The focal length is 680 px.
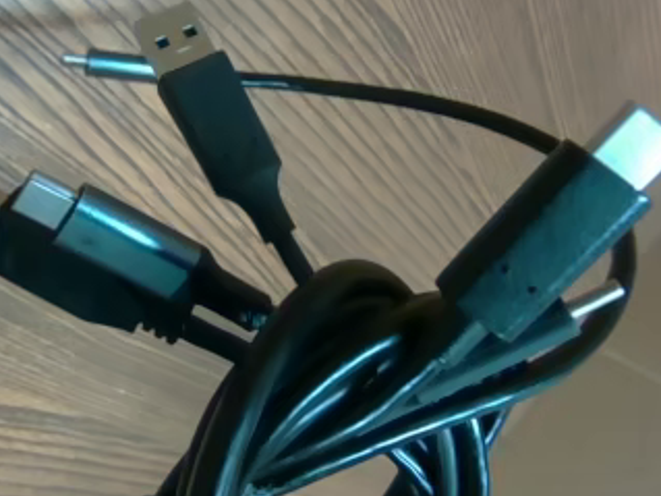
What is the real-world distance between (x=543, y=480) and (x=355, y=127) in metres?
0.594

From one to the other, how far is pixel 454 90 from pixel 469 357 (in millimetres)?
383

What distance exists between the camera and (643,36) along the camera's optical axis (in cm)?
61.7

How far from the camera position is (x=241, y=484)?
0.286ft

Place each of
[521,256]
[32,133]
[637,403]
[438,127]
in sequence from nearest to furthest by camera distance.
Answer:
[521,256] → [32,133] → [438,127] → [637,403]

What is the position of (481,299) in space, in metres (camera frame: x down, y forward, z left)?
(0.007, 0.099, -0.021)

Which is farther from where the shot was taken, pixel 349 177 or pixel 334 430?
pixel 349 177

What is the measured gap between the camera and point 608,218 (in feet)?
0.294

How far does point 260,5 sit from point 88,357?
0.195m

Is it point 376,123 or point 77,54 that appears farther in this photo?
point 376,123

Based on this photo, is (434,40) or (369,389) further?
(434,40)

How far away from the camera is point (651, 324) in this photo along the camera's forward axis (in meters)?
0.871

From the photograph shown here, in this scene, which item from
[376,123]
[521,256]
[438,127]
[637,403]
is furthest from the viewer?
[637,403]

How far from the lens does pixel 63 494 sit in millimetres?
365

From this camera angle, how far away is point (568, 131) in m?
0.604

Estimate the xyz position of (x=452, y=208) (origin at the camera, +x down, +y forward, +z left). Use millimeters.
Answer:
(-28, 529, -88)

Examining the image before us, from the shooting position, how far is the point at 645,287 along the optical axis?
895 millimetres

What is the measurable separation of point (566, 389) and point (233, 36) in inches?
27.48

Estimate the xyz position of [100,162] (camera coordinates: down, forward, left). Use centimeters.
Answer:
(-3.9, 29.4, 10.3)

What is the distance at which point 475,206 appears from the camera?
1.803 feet

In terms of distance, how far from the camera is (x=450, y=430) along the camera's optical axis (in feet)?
0.356

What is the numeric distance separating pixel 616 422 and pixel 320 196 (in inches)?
23.02

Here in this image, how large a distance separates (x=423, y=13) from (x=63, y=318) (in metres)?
0.264
